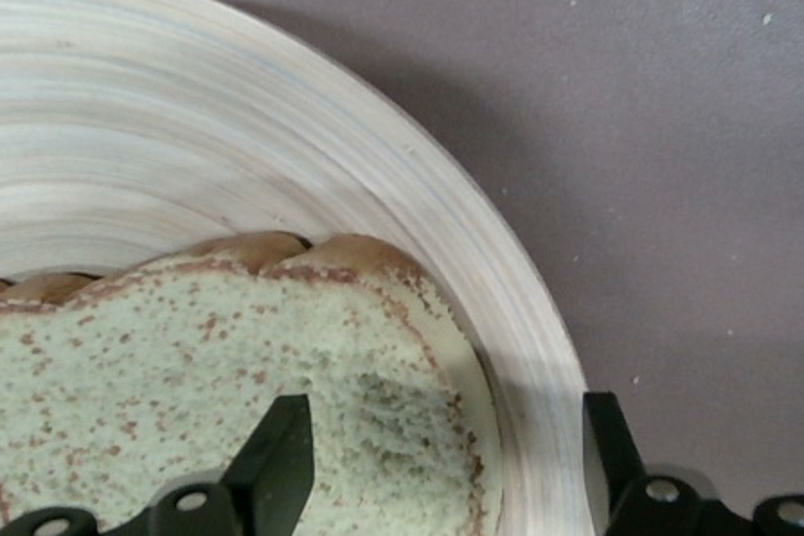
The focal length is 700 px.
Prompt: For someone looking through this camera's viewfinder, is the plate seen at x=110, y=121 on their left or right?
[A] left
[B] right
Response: [A] left

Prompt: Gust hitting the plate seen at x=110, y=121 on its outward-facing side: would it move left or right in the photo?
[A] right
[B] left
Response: [A] right

